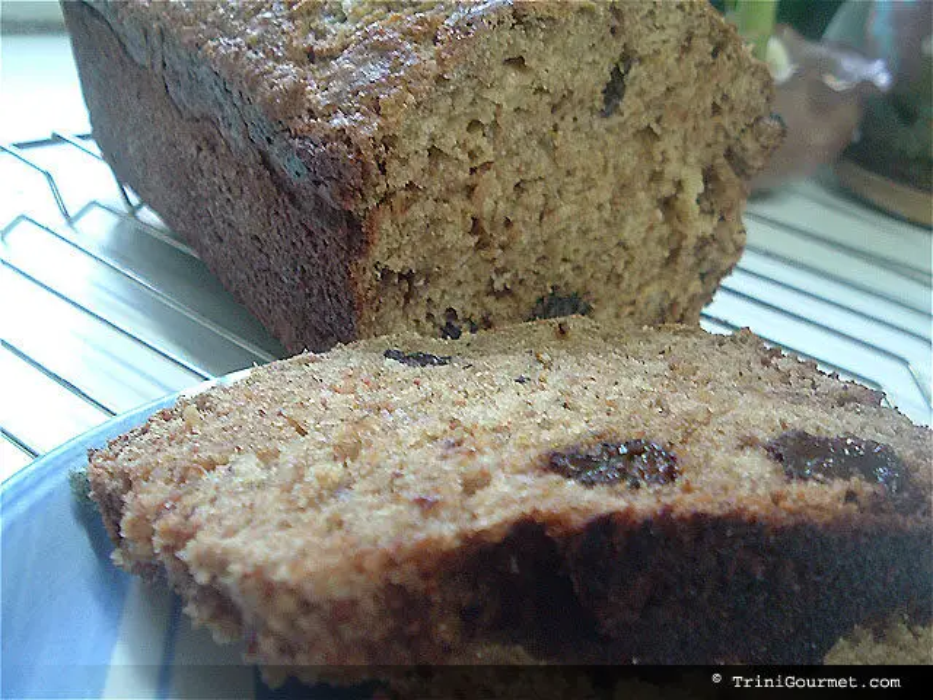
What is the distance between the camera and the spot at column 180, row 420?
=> 168 mm.
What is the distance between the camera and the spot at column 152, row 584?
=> 157 mm.
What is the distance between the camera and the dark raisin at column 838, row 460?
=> 159 mm.
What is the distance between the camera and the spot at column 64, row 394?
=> 202 mm.
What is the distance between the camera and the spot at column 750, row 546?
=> 147 mm.
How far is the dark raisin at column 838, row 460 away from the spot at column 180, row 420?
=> 76 mm.
